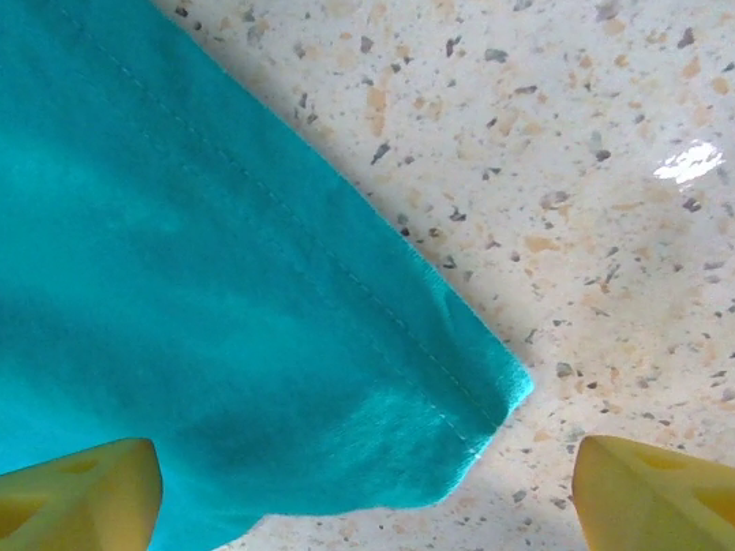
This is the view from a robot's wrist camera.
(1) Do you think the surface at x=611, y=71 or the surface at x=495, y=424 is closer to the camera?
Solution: surface at x=611, y=71
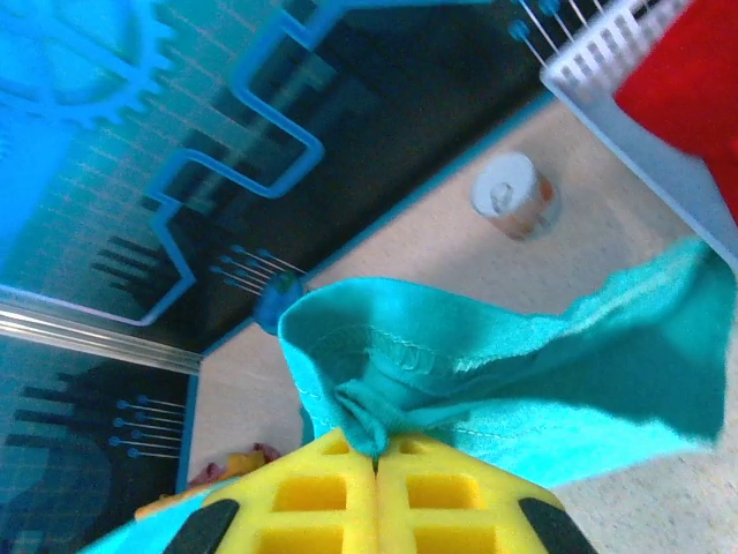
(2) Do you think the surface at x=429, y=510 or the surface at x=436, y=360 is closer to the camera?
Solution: surface at x=429, y=510
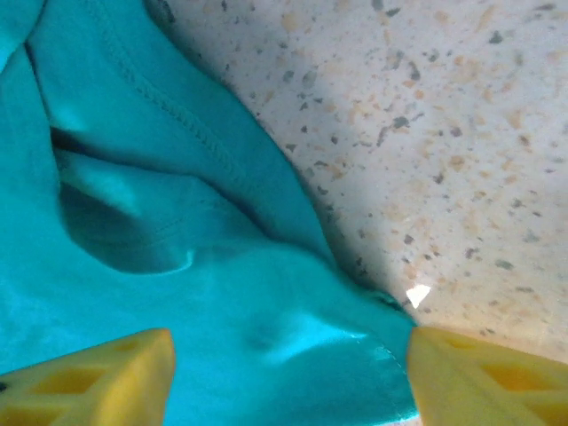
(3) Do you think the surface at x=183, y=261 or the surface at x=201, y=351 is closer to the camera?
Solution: surface at x=183, y=261
